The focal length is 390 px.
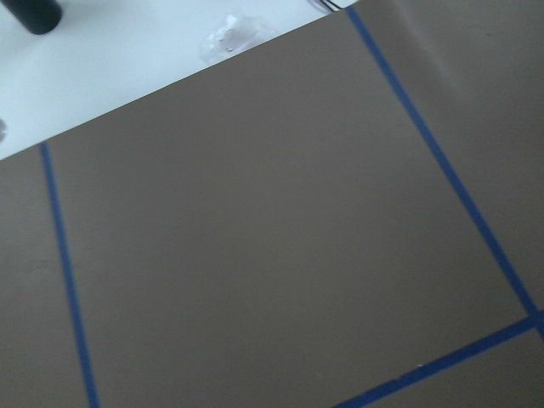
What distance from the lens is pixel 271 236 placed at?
0.370 m

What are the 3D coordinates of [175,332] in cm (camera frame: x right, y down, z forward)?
(-8.6, 11.3, 35.1)

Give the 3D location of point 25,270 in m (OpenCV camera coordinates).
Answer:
(-0.235, 0.062, 0.375)

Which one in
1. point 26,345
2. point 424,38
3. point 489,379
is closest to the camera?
point 489,379

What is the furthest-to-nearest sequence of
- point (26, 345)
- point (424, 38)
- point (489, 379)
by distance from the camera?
point (424, 38) > point (26, 345) > point (489, 379)

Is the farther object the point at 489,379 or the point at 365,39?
the point at 365,39

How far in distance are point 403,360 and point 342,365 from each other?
51 millimetres

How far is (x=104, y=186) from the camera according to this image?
1.297 feet

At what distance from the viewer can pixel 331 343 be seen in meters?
0.341

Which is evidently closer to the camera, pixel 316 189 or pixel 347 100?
pixel 316 189

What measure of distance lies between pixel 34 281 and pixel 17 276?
0.061 feet

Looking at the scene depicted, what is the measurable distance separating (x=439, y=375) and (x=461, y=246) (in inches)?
4.42

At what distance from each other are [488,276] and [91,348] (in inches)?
14.07

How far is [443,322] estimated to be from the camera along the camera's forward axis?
0.339 metres

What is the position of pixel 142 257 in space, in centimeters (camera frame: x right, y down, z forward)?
(-12.2, 4.9, 37.2)

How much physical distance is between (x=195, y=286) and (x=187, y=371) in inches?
2.85

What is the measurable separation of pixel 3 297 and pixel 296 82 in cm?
35.5

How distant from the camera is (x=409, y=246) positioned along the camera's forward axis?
359 millimetres

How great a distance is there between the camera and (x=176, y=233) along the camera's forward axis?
37.7 centimetres

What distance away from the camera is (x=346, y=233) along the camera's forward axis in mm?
367

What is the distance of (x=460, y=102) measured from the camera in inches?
15.62

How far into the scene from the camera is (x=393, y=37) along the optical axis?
1.390 ft
